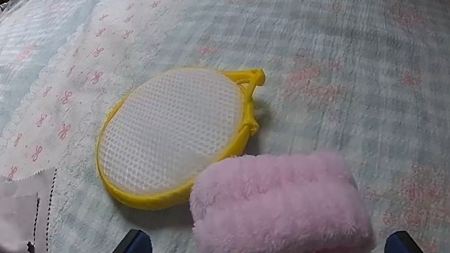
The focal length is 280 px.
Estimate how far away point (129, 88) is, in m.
0.209
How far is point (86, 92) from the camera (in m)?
0.216
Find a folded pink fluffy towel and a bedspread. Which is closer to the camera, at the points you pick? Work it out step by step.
Folded pink fluffy towel: at (279, 217), depth ≈ 9.6 cm
Bedspread: at (401, 72), depth ≈ 19.0 cm
Comparison: 9.6 < 19.0
Closer: folded pink fluffy towel
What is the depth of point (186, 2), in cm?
27.3
